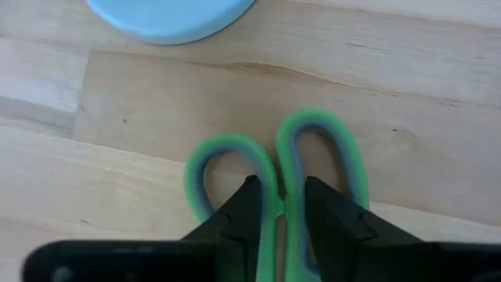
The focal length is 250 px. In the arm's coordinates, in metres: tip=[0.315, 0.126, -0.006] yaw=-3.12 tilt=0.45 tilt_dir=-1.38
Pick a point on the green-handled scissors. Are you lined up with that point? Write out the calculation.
Green-handled scissors: pixel (271, 171)
Going straight down, the gripper lands at: (276, 187)
Offset right in the picture: about -0.002 m
Offset up in the picture: about 0.007 m
Picture right, in the arm's axes = (cos(yaw), sin(yaw)) = (cos(-3.12), sin(-3.12)) = (-1.000, -0.022)
Picture up, in the arm's axes = (-sin(yaw), cos(yaw)) = (0.022, -1.000)
Move = offset right * picture right + offset up * picture up = -0.002 * (-1.000, -0.022) + 0.007 * (0.022, -1.000) = (0.002, -0.007) m
Target = tip + move = (0.315, 0.126) + (0.002, -0.007) = (0.317, 0.119) m
Distance to move = sqrt(0.002^2 + (-0.007)^2) = 0.007 m
Lined up (within 0.02 m)? 0.007 < 0.02, so yes
